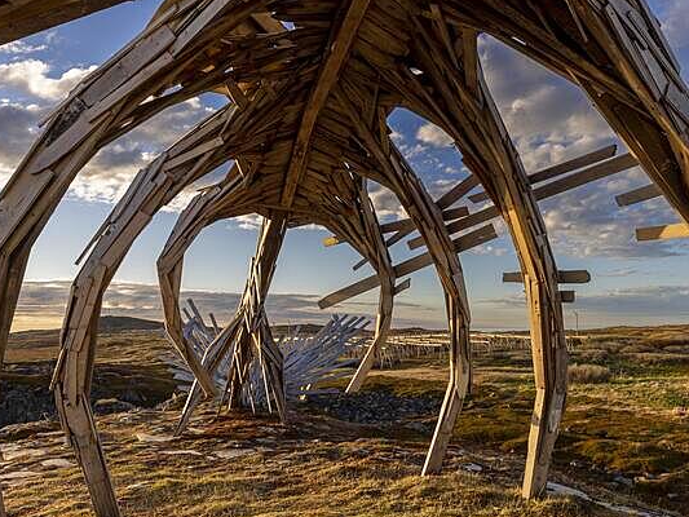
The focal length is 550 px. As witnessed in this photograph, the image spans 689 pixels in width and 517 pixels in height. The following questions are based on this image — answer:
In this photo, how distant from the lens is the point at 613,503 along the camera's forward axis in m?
7.43

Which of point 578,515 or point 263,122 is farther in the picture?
point 263,122

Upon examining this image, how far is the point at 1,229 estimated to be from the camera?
4702 millimetres

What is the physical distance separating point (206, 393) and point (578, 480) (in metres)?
7.82

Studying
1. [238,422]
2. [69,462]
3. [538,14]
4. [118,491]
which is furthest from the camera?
[238,422]

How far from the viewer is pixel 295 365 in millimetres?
16302

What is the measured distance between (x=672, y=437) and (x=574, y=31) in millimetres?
10795

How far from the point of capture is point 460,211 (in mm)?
9051

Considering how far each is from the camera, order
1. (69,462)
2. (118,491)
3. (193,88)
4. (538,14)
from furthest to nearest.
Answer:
1. (69,462)
2. (118,491)
3. (193,88)
4. (538,14)

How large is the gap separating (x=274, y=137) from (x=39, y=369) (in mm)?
27179

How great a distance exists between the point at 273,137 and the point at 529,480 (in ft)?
23.4

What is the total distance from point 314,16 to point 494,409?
574 inches

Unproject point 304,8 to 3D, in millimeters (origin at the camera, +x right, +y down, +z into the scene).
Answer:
(-362, -2741, 6615)

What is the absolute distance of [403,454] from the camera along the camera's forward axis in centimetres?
1059

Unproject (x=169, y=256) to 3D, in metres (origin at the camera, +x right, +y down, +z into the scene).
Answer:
(-2.85, 0.04, 10.13)

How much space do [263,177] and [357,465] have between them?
5923 millimetres

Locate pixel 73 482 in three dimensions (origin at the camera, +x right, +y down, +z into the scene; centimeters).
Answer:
(-414, 357, 923)

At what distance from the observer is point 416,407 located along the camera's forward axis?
62.7 feet

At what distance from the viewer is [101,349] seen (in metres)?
66.8

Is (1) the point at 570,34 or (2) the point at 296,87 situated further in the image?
(2) the point at 296,87

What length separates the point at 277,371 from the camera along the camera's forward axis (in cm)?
1478

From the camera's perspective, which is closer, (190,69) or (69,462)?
(190,69)

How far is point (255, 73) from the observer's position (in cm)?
762
